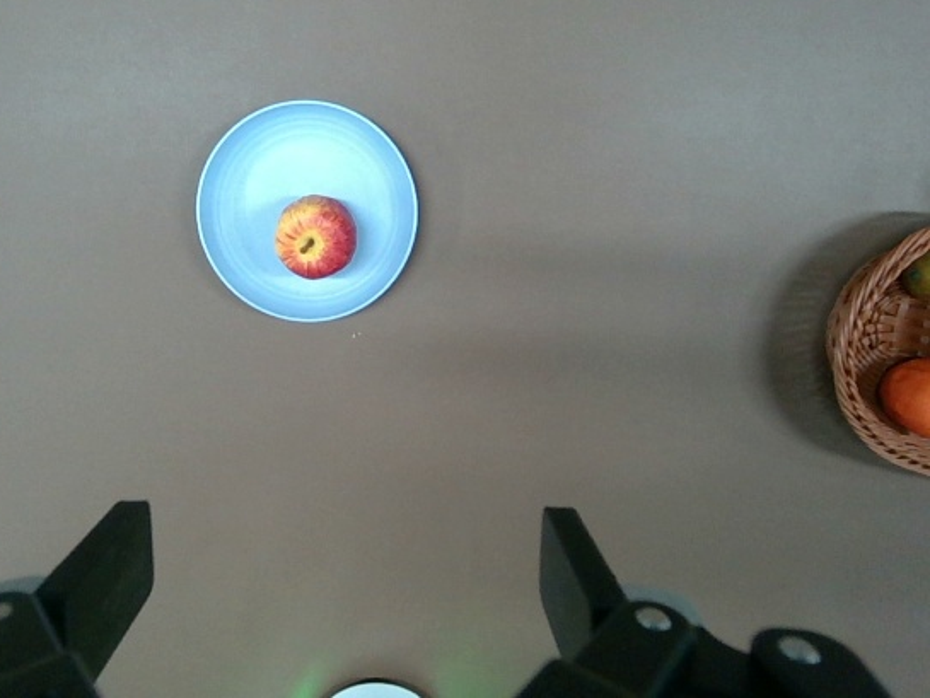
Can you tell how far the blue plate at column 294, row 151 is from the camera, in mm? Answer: 603mm.
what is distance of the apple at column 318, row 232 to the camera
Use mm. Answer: 561mm.
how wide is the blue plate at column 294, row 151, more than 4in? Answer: Yep.
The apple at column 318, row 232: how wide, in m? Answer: 0.068m.
